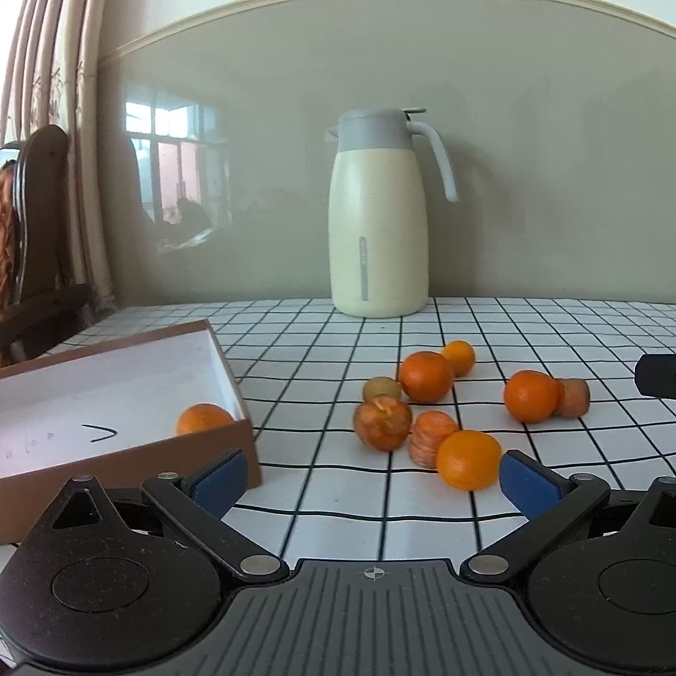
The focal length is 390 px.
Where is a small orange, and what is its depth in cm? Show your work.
Position in the image: (468, 456)
Edges: (463, 490), (473, 430)
Apparent size = sqrt((473 - 463)^2 + (490 - 430)^2) = 61 px
Real size ≈ 3.3 cm
Distance from the camera = focal length * real size / apparent size = 390 * 3.3 / 61 = 21.1 cm
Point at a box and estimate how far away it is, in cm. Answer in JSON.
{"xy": [99, 409], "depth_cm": 28.5}
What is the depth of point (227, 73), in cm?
49.8
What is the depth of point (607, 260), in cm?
56.2
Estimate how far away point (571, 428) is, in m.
0.252
